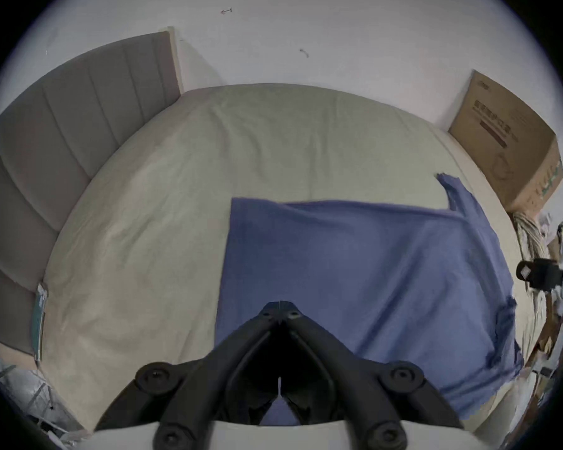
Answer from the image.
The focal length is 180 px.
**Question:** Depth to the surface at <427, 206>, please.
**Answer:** Roughly 0.267 m from the viewpoint.

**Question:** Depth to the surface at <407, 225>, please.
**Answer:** Roughly 0.229 m from the viewpoint.

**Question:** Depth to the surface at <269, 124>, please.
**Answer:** Roughly 0.382 m from the viewpoint.

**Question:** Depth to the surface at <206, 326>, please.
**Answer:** Roughly 0.153 m from the viewpoint.

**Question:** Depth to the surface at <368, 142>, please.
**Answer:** Roughly 0.370 m from the viewpoint.

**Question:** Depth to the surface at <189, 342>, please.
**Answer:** Roughly 0.141 m from the viewpoint.

